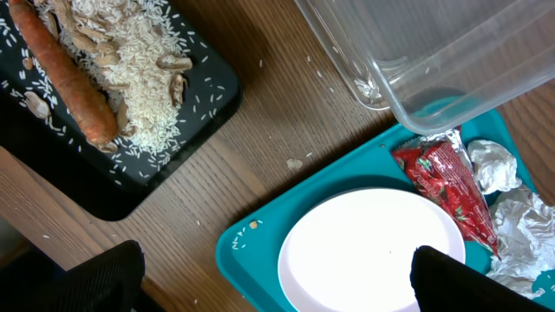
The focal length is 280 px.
Q: State the position of the carrot relative to the fingertips of the gripper as x, y, z values in cm, with the camera axes being x right, y down, z forward.
A: [-15.6, -7.9, 13.0]
Q: Could you estimate how far the red shiny wrapper is from the gripper's fingertips in each direction? Please give signed x, y, z in cm, where the axes are x right, y down, z forward.
A: [13.3, -2.7, 14.1]
